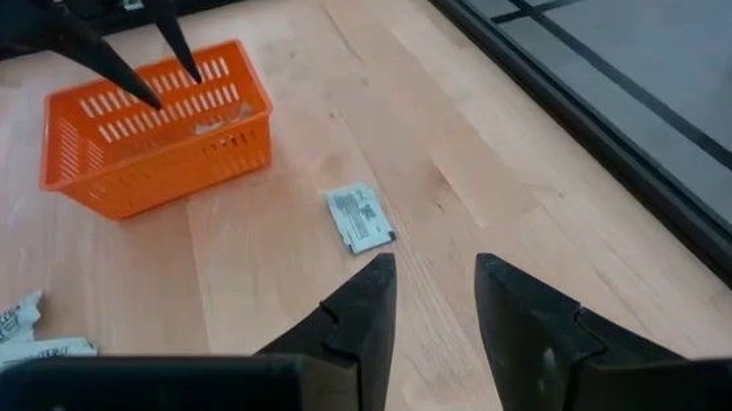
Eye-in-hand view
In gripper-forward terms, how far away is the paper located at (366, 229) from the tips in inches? Looking down the gripper's axis, the fingertips are behind the paper located at (366, 229) by 6.8 inches.
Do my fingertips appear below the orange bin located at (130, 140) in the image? Yes.
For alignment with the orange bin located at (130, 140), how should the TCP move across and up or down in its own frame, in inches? To center the orange bin located at (130, 140) on the tool axis, the gripper moves 9.3 inches left and 1.0 inches down.
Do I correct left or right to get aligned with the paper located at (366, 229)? The paper located at (366, 229) lies to the gripper's left.
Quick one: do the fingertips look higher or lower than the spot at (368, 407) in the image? In the image, the fingertips appear higher than the spot at (368, 407).
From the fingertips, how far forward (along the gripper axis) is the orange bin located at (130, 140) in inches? Along where the gripper points, the separation between its tips and the orange bin located at (130, 140) is 10.2 inches.
